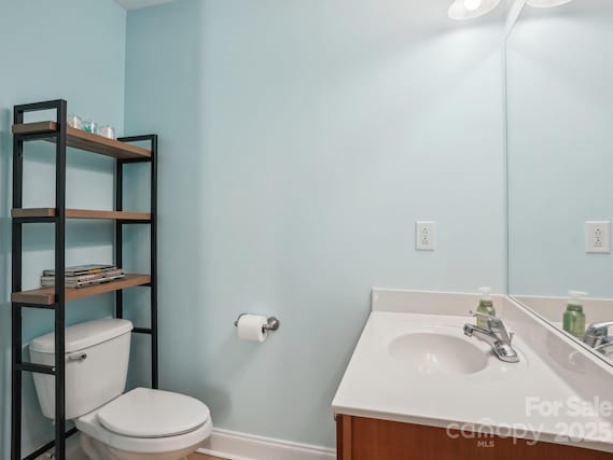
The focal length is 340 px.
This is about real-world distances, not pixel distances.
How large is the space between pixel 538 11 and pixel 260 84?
3.72ft

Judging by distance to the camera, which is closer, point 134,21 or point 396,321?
point 396,321

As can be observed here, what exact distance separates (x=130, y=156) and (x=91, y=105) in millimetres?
308

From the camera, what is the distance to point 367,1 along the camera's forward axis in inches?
61.5

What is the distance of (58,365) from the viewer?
3.99 ft

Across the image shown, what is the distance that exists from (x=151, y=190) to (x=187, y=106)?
1.61 ft

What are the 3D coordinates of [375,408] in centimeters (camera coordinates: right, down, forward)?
(15, 40, 76)

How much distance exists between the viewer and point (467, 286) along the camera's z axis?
1463 millimetres

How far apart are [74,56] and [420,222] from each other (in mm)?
1809

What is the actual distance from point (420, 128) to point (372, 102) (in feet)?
0.81

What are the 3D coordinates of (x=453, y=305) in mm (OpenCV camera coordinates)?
(615, 318, 1455)

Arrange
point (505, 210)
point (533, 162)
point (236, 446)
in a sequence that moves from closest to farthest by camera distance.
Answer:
point (533, 162) → point (505, 210) → point (236, 446)

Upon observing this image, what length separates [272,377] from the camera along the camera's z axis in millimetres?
1667

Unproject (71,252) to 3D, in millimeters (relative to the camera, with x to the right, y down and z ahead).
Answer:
(-1133, 109, 1580)

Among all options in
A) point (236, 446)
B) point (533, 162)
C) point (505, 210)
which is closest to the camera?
point (533, 162)

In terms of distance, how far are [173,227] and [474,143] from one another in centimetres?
150

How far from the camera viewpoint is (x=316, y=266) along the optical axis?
5.29ft

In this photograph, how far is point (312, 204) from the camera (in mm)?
1614

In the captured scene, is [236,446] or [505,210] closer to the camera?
[505,210]

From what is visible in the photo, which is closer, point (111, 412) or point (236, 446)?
point (111, 412)

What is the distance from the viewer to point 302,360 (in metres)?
1.63

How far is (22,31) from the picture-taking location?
4.39ft

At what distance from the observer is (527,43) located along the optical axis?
122 centimetres
